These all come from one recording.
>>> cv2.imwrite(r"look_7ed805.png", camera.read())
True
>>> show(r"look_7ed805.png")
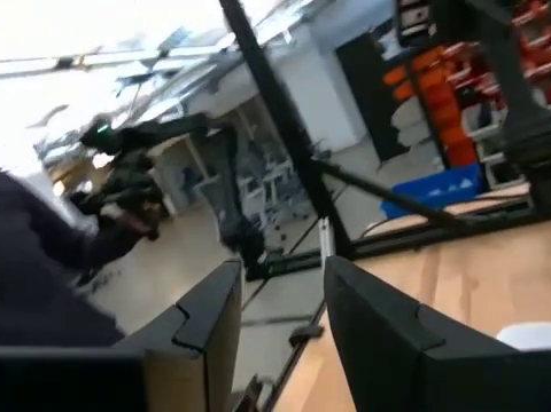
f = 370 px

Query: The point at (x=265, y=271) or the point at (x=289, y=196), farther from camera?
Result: Of the point at (x=265, y=271) and the point at (x=289, y=196), the one sitting further away is the point at (x=289, y=196).
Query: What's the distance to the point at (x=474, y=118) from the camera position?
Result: The point at (x=474, y=118) is at a depth of 2.488 m.
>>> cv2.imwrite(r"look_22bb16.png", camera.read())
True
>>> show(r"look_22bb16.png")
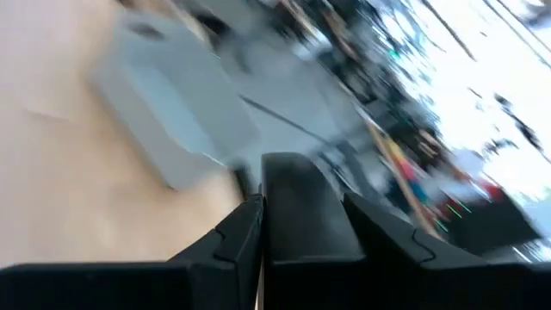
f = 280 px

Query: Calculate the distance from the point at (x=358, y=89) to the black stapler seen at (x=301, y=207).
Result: The straight-line distance between the point at (x=358, y=89) and the black stapler seen at (x=301, y=207) is 3.315 m.
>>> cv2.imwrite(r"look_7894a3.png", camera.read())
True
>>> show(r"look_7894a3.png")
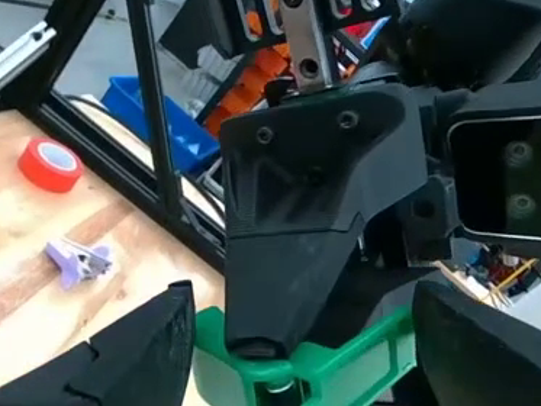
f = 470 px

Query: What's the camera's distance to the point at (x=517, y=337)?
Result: From the viewpoint of this photo, the point at (x=517, y=337) is 0.076 m away.
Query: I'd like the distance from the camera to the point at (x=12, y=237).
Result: The distance between the lens and the point at (x=12, y=237) is 0.375 m.
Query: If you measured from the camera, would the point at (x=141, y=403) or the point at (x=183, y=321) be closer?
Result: Comparing the point at (x=141, y=403) with the point at (x=183, y=321), the nearer to the camera is the point at (x=141, y=403).
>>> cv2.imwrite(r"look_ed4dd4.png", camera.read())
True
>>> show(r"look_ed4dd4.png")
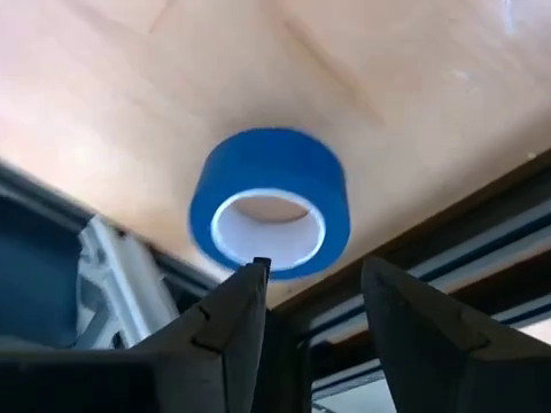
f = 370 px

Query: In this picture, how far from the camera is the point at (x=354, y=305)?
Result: The point at (x=354, y=305) is at a depth of 0.193 m.
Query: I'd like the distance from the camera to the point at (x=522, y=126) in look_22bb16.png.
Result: From where the picture was taken, the point at (x=522, y=126) in look_22bb16.png is about 2.560 m away.
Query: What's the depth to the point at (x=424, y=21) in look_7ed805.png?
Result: The camera's distance to the point at (x=424, y=21) in look_7ed805.png comes out to 0.359 m.
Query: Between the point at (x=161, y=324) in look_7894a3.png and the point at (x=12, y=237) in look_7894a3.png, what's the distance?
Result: As the crow flies, the point at (x=161, y=324) in look_7894a3.png to the point at (x=12, y=237) in look_7894a3.png is 0.351 m.
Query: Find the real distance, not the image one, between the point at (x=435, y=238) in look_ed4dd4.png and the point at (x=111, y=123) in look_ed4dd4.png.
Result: The actual distance between the point at (x=435, y=238) in look_ed4dd4.png and the point at (x=111, y=123) in look_ed4dd4.png is close to 0.148 m.
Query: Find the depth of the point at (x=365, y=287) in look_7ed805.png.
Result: Measured from the camera, the point at (x=365, y=287) in look_7ed805.png is 0.084 m away.
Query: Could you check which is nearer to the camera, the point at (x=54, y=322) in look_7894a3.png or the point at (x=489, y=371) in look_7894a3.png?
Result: Of the two, the point at (x=54, y=322) in look_7894a3.png and the point at (x=489, y=371) in look_7894a3.png, the one nearest the camera is the point at (x=489, y=371) in look_7894a3.png.
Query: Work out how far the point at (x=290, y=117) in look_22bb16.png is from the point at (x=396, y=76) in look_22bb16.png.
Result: The Euclidean distance from the point at (x=290, y=117) in look_22bb16.png to the point at (x=396, y=76) in look_22bb16.png measures 1.237 m.
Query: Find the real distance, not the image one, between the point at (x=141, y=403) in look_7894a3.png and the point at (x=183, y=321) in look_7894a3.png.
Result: The point at (x=141, y=403) in look_7894a3.png and the point at (x=183, y=321) in look_7894a3.png sit about 0.024 m from each other.
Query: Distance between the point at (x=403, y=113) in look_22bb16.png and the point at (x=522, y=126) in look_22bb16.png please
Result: Going straight from the point at (x=403, y=113) in look_22bb16.png to the point at (x=522, y=126) in look_22bb16.png covers 1.039 m.
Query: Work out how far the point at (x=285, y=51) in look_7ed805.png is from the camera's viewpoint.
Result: The point at (x=285, y=51) in look_7ed805.png appears at a camera distance of 5.231 m.
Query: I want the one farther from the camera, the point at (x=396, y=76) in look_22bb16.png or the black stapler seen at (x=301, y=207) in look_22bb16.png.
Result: Between the black stapler seen at (x=301, y=207) in look_22bb16.png and the point at (x=396, y=76) in look_22bb16.png, the one that lies farther from the camera is the point at (x=396, y=76) in look_22bb16.png.
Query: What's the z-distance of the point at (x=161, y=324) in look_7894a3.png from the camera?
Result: The image puts the point at (x=161, y=324) in look_7894a3.png at a depth of 0.080 m.
